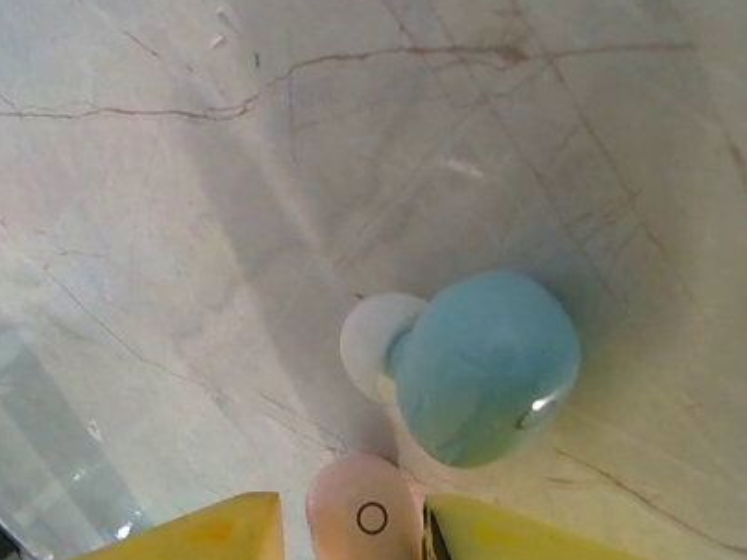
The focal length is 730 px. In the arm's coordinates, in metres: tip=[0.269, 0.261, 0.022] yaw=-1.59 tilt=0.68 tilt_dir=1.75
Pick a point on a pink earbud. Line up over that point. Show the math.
Pink earbud: pixel (368, 538)
Spot straight below the gripper: (372, 509)
Gap right in the image ≈ 0.001 m
Gap up in the image ≈ -0.004 m
Image right, in the arm's axes = (cos(yaw), sin(yaw)) = (cos(-1.59), sin(-1.59)) = (-0.019, -1.000)
Image up, in the arm's axes = (-sin(yaw), cos(yaw)) = (1.000, -0.019)
Move = gap right × image right + gap up × image up = 0.001 × (-0.019, -1.000) + (-0.004) × (1.000, -0.019) = (-0.004, -0.001) m
New position = tip + move = (0.269, 0.261) + (-0.004, -0.001) = (0.265, 0.260) m
Length of the move = √((-0.004)² + (-0.001)²) = 0.004 m
Already lined up (within 0.02 m)? 0.004 < 0.02, so yes
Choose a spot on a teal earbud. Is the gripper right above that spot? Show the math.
Teal earbud: pixel (481, 368)
Spot straight below the gripper: (372, 509)
Gap right in the image ≈ 0.015 m
Gap up in the image ≈ 0.035 m
Image right, in the arm's axes = (cos(yaw), sin(yaw)) = (cos(-1.59), sin(-1.59)) = (-0.019, -1.000)
Image up, in the arm's axes = (-sin(yaw), cos(yaw)) = (1.000, -0.019)
Move = gap right × image right + gap up × image up = 0.015 × (-0.019, -1.000) + 0.035 × (1.000, -0.019) = (0.035, -0.016) m
New position = tip + move = (0.269, 0.261) + (0.035, -0.016) = (0.304, 0.245) m
Length of the move = √(0.035² + (-0.016)²) = 0.038 m
Lined up (within 0.02 m)? 0.038 ≥ 0.02, so no
